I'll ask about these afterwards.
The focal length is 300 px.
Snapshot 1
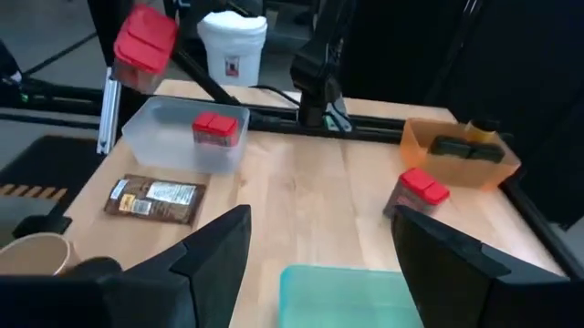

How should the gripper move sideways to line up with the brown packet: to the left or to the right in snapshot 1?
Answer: left
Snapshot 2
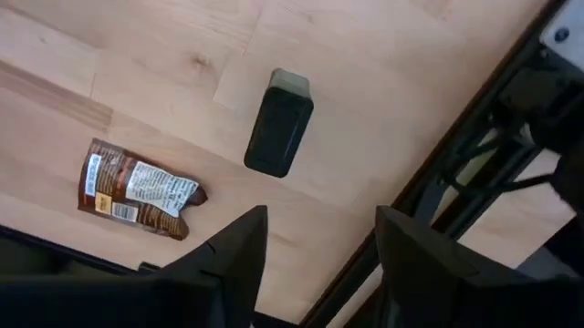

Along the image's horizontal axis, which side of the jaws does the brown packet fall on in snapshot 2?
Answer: left
